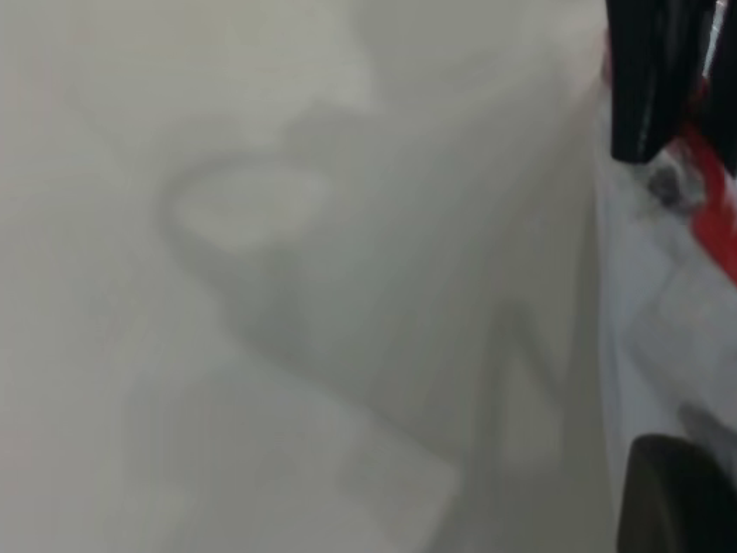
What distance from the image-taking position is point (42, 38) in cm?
30.4

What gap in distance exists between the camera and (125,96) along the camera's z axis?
0.295 metres

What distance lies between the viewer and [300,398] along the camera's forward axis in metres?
0.253

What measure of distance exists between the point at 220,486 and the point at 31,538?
0.172 ft

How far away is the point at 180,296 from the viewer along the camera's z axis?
0.885 feet

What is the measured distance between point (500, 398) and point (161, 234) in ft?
0.391

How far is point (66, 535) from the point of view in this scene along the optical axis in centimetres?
23.8

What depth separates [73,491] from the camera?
244 mm

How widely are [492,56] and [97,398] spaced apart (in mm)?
173

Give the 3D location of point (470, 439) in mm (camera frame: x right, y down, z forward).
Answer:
(29, 47, 244)

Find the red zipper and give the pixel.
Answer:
[736, 242]

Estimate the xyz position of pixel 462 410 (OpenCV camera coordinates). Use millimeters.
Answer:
(27, 39, 248)

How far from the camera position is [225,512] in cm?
24.1

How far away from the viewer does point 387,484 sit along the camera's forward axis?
239mm

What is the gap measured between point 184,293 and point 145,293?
0.012m
